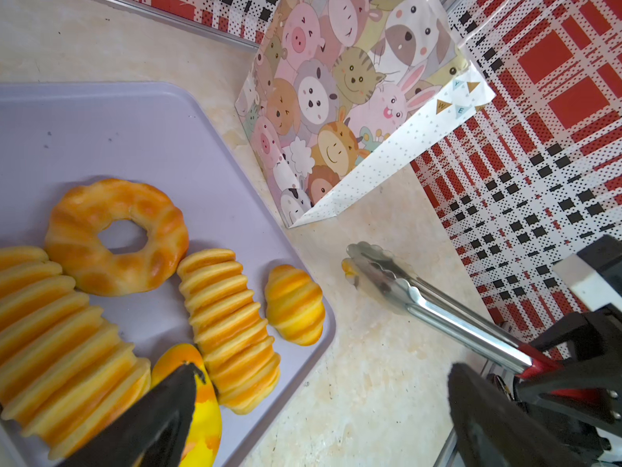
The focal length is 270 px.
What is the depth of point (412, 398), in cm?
39.2
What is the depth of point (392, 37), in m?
0.232
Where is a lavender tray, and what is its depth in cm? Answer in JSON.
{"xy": [32, 140], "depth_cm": 24.2}
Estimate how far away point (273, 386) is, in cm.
24.8
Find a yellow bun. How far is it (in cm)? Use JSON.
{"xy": [108, 274], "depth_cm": 21.4}
